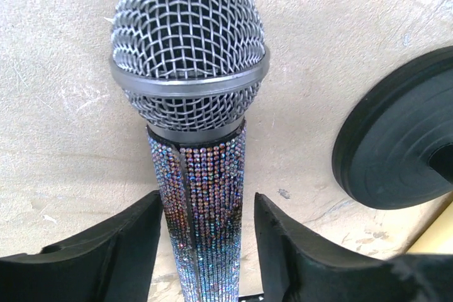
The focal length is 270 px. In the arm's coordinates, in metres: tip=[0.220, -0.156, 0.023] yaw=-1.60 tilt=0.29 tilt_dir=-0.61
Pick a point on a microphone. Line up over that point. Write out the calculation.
Microphone: pixel (190, 56)
Where the gripper would land: (208, 197)
Offset right in the image ~ -0.007 m
Offset up in the image ~ 0.085 m
Image right, in the arm's axes = (cos(yaw), sin(yaw)) = (cos(-1.60), sin(-1.60)) = (-0.029, -1.000)
Image up, in the arm's axes = (-sin(yaw), cos(yaw)) = (1.000, -0.029)
Move = offset right * image right + offset up * image up = -0.007 * (-0.029, -1.000) + 0.085 * (1.000, -0.029) = (0.085, 0.005) m
Target = tip + move = (0.220, -0.156) + (0.085, 0.005) = (0.305, -0.151) m
Length of the move = sqrt(0.085**2 + 0.005**2) = 0.085 m
Already lined up (within 0.02 m)? 0.085 >= 0.02, so no
